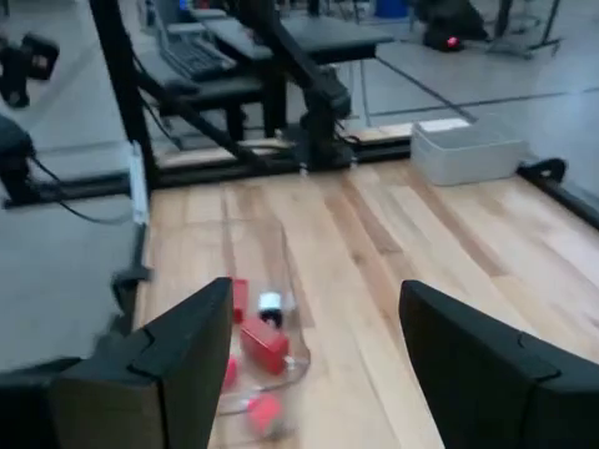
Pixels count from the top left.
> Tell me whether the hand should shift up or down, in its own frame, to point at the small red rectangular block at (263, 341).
down
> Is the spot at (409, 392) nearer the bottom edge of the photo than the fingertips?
yes
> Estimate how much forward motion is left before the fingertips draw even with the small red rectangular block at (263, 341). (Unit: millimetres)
278mm
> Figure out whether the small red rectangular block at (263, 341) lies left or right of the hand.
left
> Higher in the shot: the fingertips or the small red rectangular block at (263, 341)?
the fingertips
